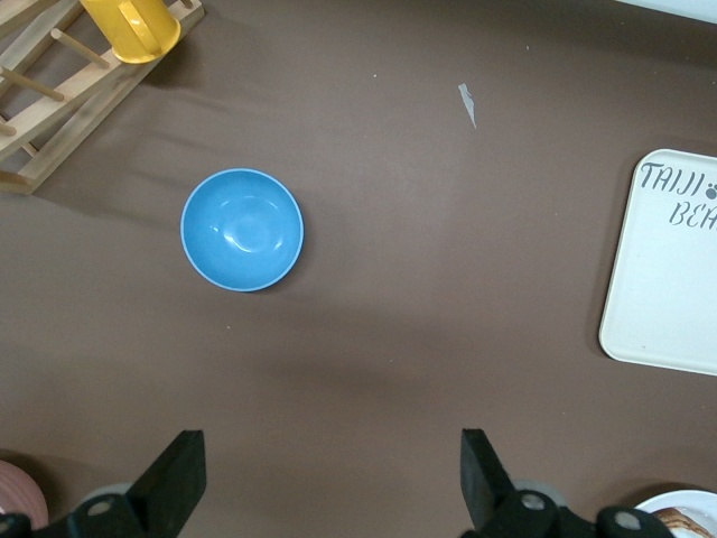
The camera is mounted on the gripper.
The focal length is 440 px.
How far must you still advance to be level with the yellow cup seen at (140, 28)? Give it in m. 0.267
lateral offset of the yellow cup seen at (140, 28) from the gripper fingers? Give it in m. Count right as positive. -0.200
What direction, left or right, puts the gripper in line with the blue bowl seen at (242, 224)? left
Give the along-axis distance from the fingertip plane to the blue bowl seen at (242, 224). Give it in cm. 35.9
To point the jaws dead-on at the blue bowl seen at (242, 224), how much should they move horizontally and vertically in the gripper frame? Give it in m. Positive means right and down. (-0.132, -0.089)
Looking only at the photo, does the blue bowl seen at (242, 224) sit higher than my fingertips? yes
